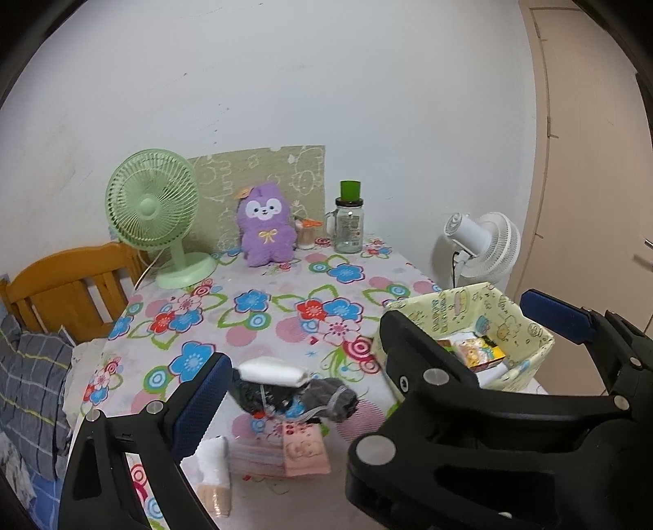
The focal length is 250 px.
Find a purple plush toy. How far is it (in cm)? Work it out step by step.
Position in the image: (264, 212)
Edges: (240, 228), (288, 220)
Size in the image = sqrt((288 - 240)^2 + (228 - 220)^2) = 49 px
Real size ≈ 12.3 cm
Distance from the camera = focal length * real size / size in the image = 250 * 12.3 / 49 = 62.8 cm
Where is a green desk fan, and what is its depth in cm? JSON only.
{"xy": [153, 194], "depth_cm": 36.6}
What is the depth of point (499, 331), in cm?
31.3
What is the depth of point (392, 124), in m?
0.64
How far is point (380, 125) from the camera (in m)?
0.64
